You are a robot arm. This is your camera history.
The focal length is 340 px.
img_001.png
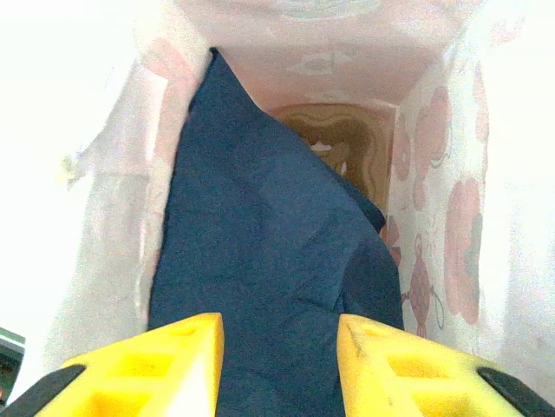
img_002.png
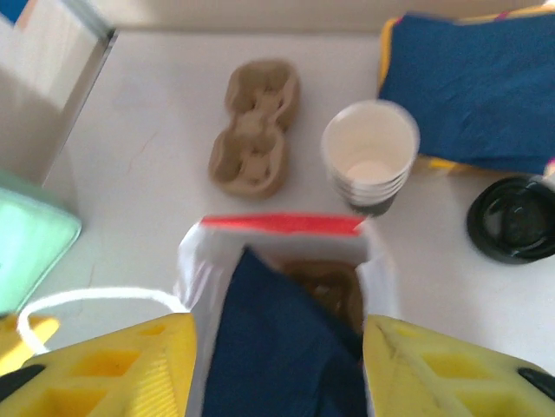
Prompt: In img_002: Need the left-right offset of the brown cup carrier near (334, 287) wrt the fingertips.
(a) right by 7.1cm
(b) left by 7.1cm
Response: a

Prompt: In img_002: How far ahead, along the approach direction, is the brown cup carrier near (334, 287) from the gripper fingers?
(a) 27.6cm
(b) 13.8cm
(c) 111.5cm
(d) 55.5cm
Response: a

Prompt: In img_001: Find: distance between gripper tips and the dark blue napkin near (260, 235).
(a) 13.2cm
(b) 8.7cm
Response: b

